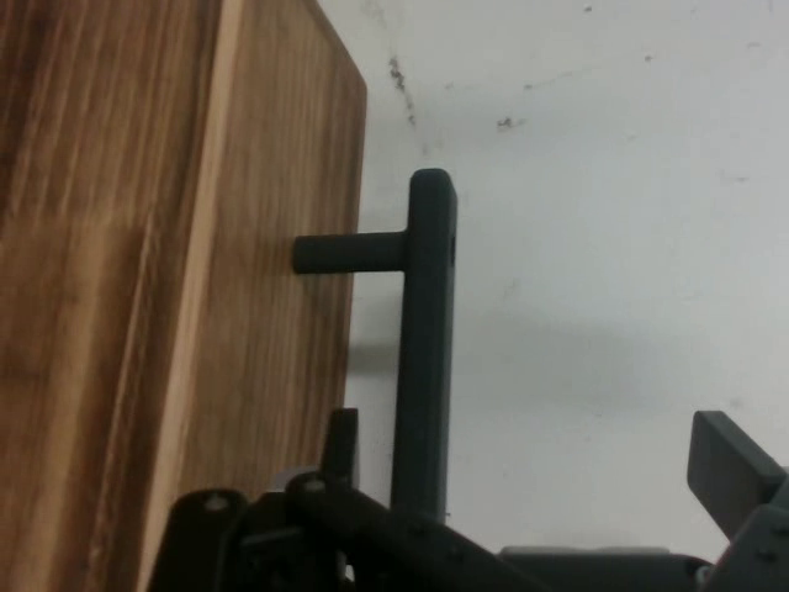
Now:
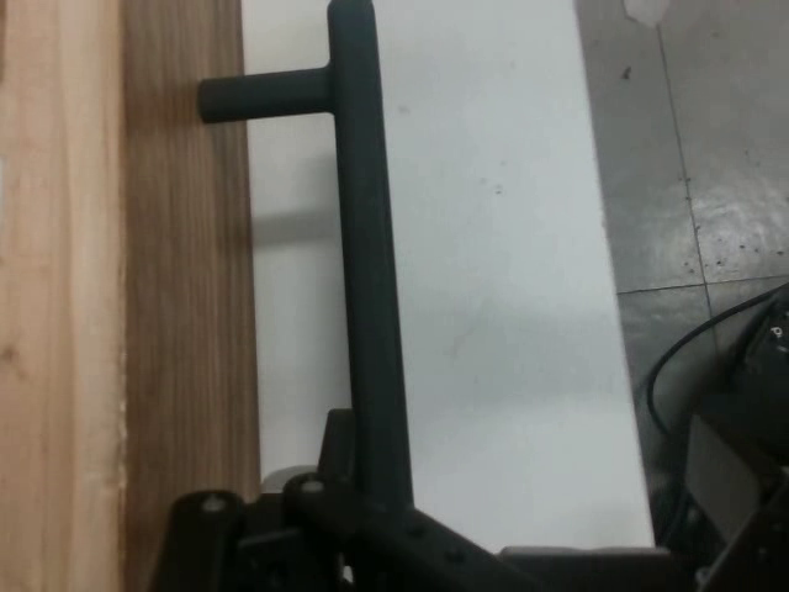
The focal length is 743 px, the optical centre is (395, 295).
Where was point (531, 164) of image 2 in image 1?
out of view
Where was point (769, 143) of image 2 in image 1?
out of view
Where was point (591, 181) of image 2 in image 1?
out of view
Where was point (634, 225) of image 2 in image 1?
out of view
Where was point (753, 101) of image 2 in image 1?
out of view
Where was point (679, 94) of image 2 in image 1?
out of view
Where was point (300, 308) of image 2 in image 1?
out of view
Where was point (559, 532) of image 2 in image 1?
out of view
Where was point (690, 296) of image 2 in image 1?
out of view
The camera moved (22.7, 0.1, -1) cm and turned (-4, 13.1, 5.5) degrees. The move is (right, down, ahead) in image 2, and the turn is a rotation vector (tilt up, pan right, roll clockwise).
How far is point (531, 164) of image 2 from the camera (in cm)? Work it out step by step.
Match in image 1: out of view, so can't triangulate
Estimated depth ~ 28.8 cm
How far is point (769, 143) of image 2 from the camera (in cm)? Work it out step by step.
Match in image 1: out of view, so can't triangulate
Estimated depth ~ 88.4 cm
